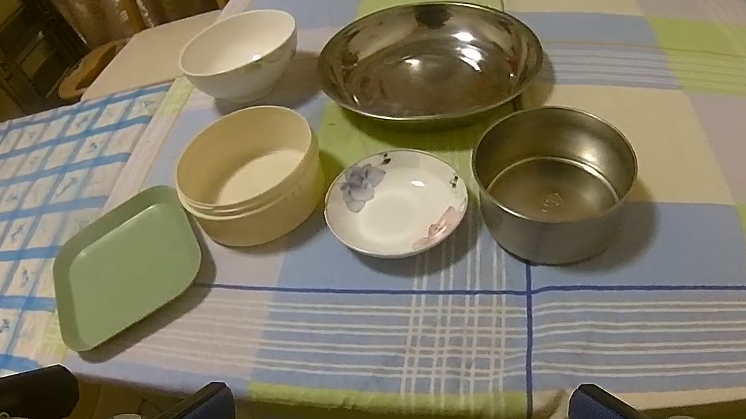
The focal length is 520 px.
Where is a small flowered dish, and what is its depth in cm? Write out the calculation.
Pixel: (396, 201)
Edges: (333, 235), (456, 173)
Apparent span = sqrt((456 - 333)^2 + (235 - 173)^2) = 138 px
Real span ≈ 10.3 cm
Distance from the camera = focal length * real span / apparent span = 520 * 10.3 / 138 = 38.8 cm
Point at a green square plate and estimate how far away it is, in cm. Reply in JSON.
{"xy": [129, 260], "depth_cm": 40.2}
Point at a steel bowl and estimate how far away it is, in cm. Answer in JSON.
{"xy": [553, 185], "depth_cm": 37.7}
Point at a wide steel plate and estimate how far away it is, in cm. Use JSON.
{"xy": [429, 63], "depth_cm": 49.4}
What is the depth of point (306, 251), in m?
0.383
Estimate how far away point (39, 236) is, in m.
0.876
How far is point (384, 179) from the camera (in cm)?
40.5
